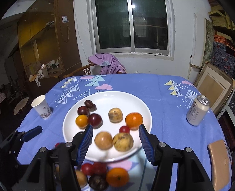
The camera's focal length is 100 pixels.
**Say the depth of the spot at pixel [177, 120].
A) 0.496 m B) 0.260 m**
B

**Say the depth of the blurred tan fruit at [103, 140].
A) 0.184 m B) 1.364 m C) 0.359 m D) 0.699 m**
A

**Say the depth of the orange at [117, 176].
A) 0.014 m B) 0.123 m C) 0.059 m D) 0.028 m**
B

**Say the depth of the spot at pixel [146, 136].
A) 0.091 m B) 0.052 m**
A

**Say the depth of the spot at pixel [60, 87].
A) 0.953 m B) 0.276 m C) 0.512 m**
C

**Say the depth of the spot at pixel [62, 109].
A) 0.733 m B) 0.350 m C) 1.533 m**
B

**is the spot at pixel [151, 40] more distant from the lens than the spot at pixel [147, 145]
A) Yes B) No**
A

**Could you estimate how far the spot at pixel [47, 80] is from the camera?
A) 0.595 m B) 0.988 m**
B

